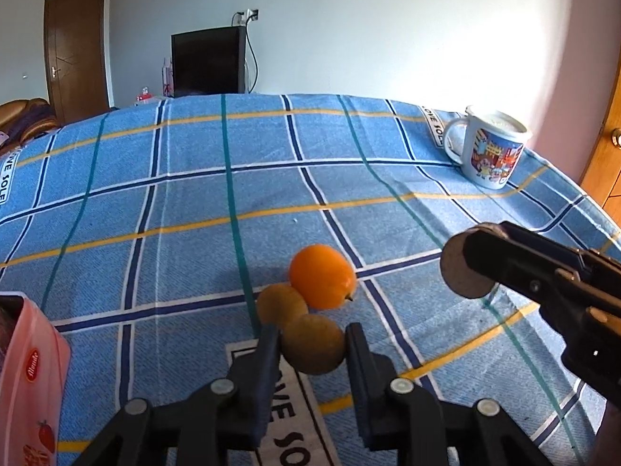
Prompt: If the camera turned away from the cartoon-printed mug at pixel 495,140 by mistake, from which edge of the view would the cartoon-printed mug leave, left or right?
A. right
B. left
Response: A

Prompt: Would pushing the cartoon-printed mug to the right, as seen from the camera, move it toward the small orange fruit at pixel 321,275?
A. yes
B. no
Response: B

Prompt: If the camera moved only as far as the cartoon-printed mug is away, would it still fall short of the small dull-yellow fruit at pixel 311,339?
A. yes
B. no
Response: B

